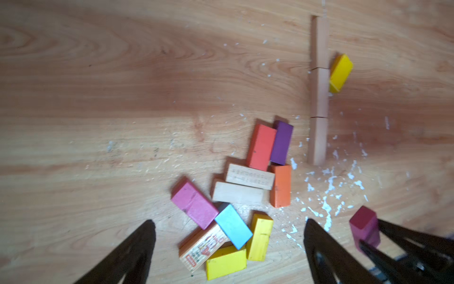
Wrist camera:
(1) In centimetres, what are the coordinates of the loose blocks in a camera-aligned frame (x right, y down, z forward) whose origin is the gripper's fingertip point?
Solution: (1.2, 2.4, 12.9)
